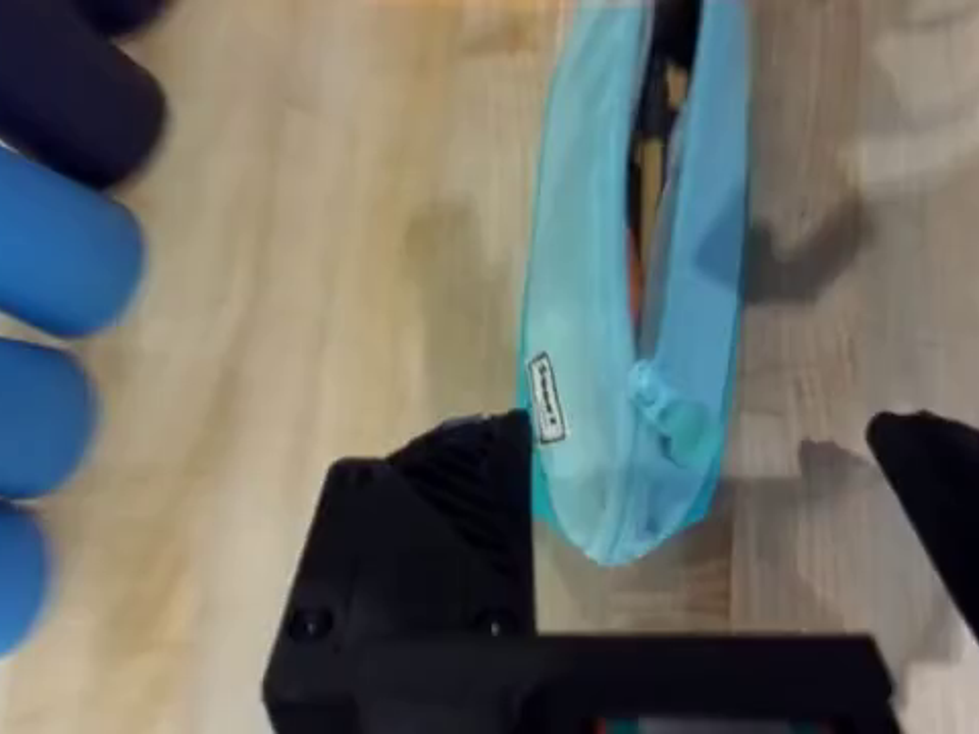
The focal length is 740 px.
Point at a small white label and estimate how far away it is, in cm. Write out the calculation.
Location: (547, 398)
Opposite edges: (538, 356), (552, 440)
Apparent size = √((552 - 538)² + (440 - 356)²) = 85 px
Physical size ≈ 3.1 cm
Distance = focal length × physical size / apparent size = 740 × 3.1 / 85 = 27.0 cm
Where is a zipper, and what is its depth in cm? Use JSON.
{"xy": [647, 382], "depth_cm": 21.1}
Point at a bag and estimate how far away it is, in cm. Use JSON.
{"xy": [633, 306], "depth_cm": 22.4}
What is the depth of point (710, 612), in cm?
29.0
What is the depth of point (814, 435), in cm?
29.6
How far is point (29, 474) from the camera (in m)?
0.332
